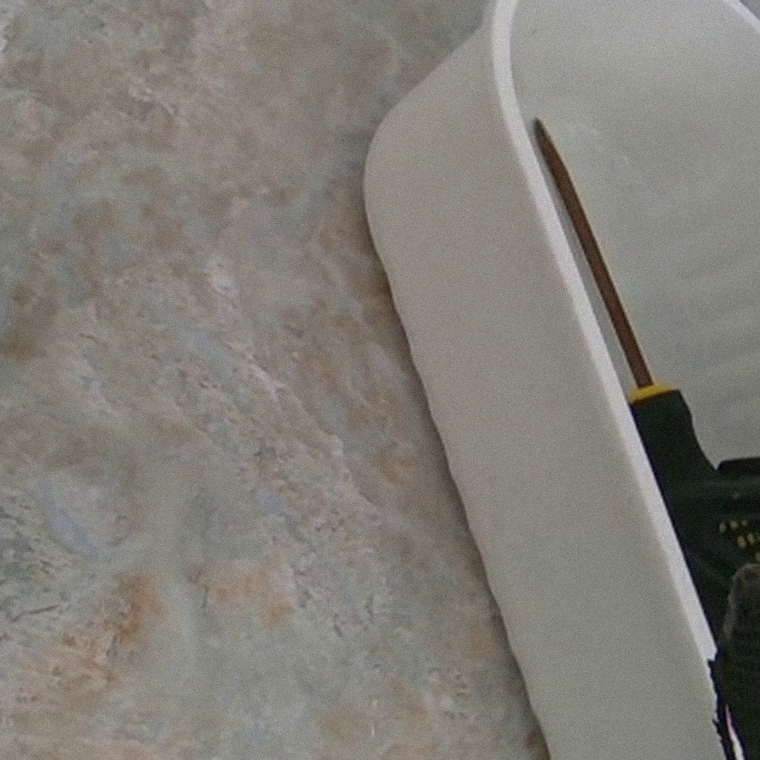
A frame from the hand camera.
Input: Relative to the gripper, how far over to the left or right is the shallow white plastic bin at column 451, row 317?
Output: Right 3.9 centimetres
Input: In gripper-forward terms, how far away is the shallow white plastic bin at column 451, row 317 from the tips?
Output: 12.1 centimetres
